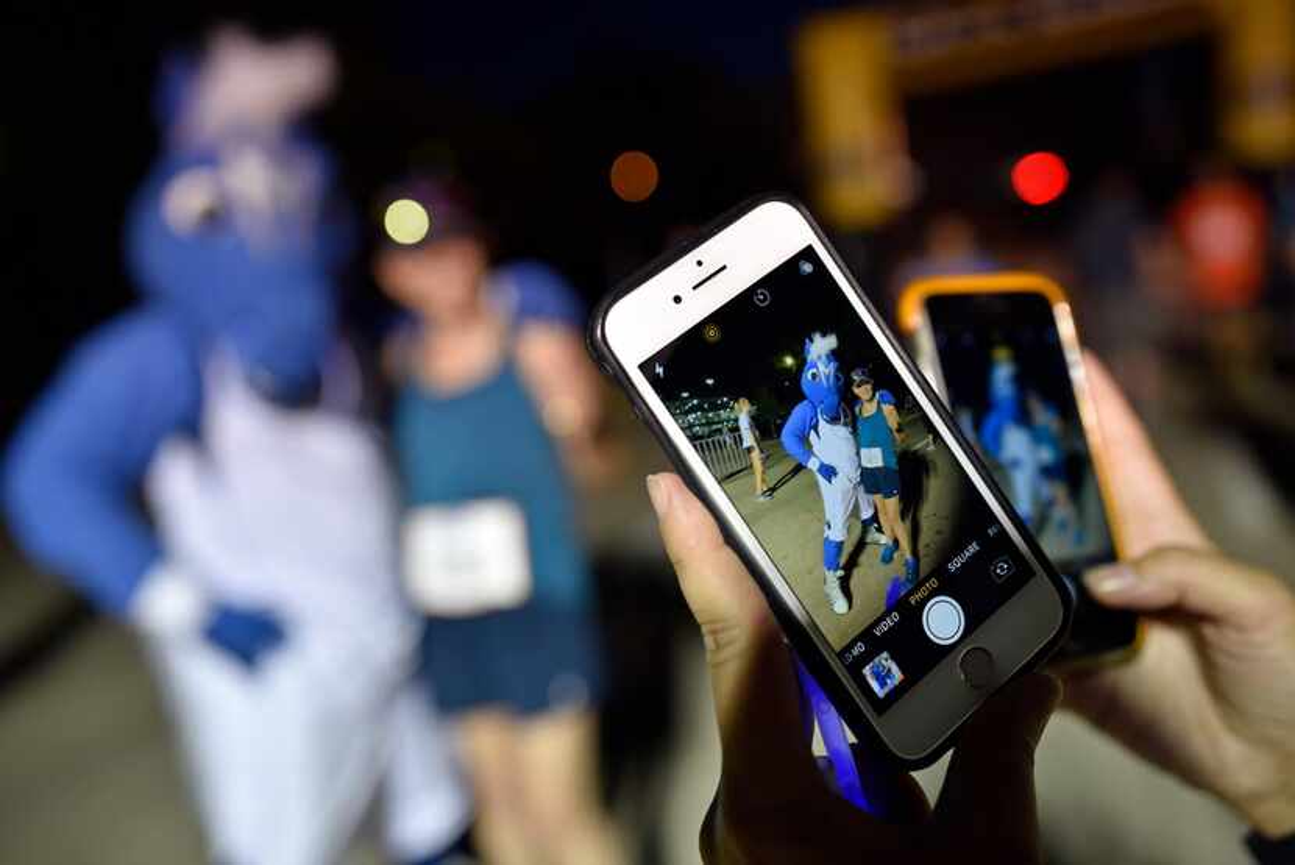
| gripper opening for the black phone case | 6 cm |
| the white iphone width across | 6 cm |
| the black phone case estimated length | 14 cm |
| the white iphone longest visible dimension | 14 cm |
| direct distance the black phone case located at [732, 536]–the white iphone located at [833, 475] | 3 cm |
